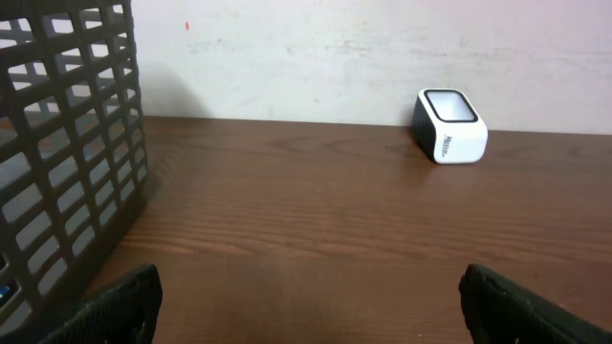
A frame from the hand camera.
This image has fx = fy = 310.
Report the depth difference of the spot at column 293, row 53 with respect to the spot at column 4, row 173. Give it in mm.
~372 millimetres
What's the range from the camera to the spot at column 166, row 275 in mm?
~296 millimetres
From this vantage point, how far off is the spot at column 366, row 118 in mm?
~620 millimetres
Please determine whether the spot at column 269, row 96 is closer to the camera than the spot at column 265, row 203. Answer yes or no.
No
Please tell me the depth of the spot at column 239, row 324 as seen from the camera. Give it in mm.
~258 millimetres
dist the spot at column 269, row 96 to the spot at column 265, row 203 in mm?
~275 millimetres
